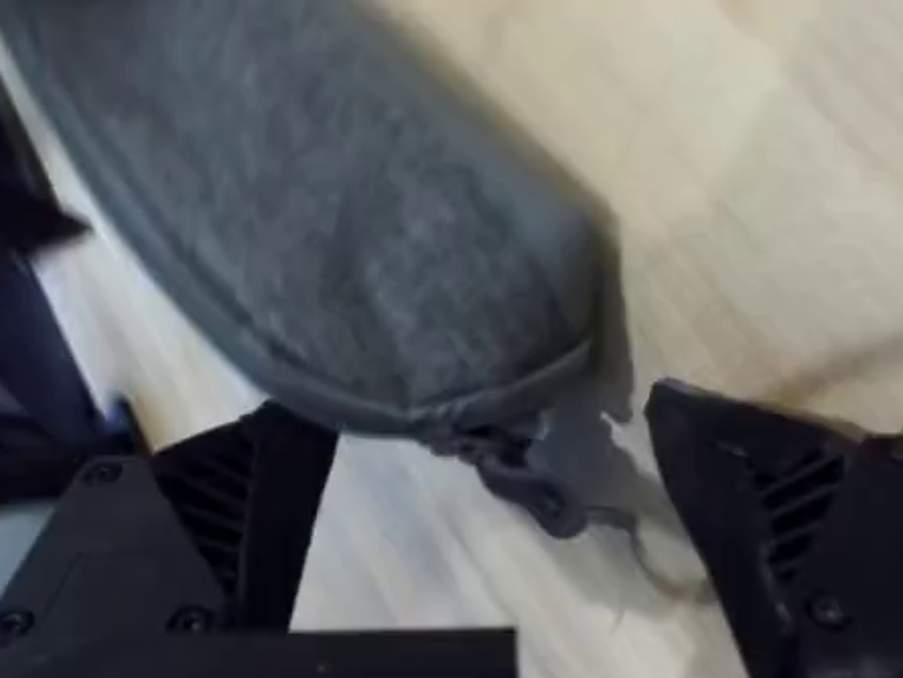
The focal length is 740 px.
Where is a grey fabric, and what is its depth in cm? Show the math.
Pixel: (370, 252)
Endpoints: (181, 306), (408, 55)
Apparent span = √((408 − 181)² + (306 − 55)²) = 338 px
Actual span ≈ 9.4 cm
Depth = focal length × actual span ÷ apparent span = 740 × 9.4 ÷ 338 = 20.6 cm
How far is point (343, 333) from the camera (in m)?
0.184
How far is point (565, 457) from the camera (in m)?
0.225
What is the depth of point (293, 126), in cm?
20.3
